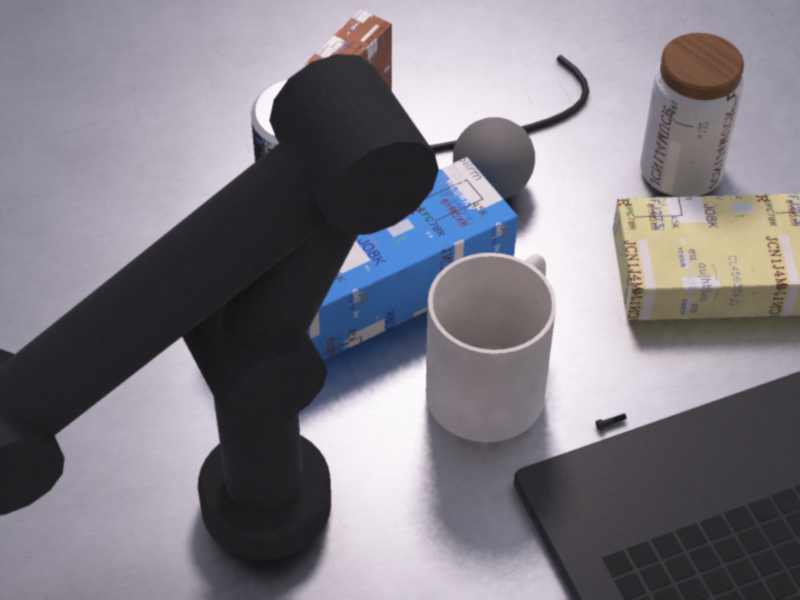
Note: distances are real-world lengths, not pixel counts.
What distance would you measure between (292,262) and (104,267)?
39.4cm

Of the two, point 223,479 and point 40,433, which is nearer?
point 40,433

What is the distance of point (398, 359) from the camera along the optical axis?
1.294 m

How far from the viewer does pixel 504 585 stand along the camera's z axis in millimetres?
1175

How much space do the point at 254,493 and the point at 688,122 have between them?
0.452 m

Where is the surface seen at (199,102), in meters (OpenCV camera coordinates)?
(-0.171, -0.168, 1.461)

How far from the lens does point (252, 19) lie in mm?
1526

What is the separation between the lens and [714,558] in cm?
117.4

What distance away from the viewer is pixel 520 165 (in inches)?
53.21

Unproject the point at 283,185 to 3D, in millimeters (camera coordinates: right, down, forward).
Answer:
(-65, -64, 956)

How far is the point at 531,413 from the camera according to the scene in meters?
1.243

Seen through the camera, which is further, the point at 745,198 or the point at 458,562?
the point at 745,198

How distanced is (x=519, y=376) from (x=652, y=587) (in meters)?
0.169

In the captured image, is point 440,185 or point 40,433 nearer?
point 40,433

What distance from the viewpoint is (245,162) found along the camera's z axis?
1418mm

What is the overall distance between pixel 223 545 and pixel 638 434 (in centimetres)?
30.8

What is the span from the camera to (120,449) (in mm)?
1241
